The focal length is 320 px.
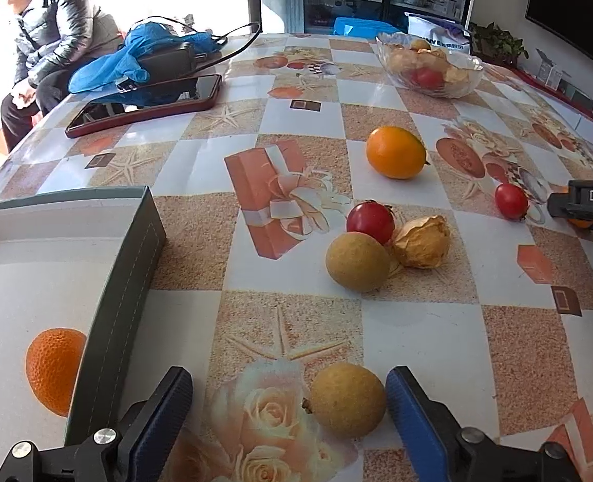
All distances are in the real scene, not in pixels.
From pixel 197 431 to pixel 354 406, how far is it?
0.197 ft

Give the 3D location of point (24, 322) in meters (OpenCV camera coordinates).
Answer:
(-0.149, 0.037, 0.121)

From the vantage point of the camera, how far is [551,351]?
0.119 meters

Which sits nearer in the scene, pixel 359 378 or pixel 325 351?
pixel 359 378

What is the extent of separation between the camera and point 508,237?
168 mm

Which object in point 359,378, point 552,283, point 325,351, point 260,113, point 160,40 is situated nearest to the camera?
point 359,378

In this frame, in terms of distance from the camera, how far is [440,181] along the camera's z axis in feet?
0.643

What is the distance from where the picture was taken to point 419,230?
0.133 m

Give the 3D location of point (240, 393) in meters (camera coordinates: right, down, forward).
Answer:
(-0.022, 0.058, 0.110)

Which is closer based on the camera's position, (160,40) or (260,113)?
(260,113)

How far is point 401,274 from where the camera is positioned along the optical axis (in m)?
0.147

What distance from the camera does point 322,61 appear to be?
0.346 meters

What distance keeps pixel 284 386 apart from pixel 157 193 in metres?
0.139

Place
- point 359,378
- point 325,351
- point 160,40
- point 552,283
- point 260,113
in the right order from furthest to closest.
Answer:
point 160,40
point 260,113
point 552,283
point 325,351
point 359,378

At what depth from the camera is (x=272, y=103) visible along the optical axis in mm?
257

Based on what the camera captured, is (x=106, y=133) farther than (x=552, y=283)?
Yes

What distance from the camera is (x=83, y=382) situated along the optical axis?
0.258ft

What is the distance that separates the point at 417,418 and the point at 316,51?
433 millimetres

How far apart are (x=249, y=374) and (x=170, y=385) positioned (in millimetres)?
34

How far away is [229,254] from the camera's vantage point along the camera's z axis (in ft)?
0.499

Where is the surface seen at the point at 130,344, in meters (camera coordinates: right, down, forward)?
(-0.072, 0.042, 0.118)
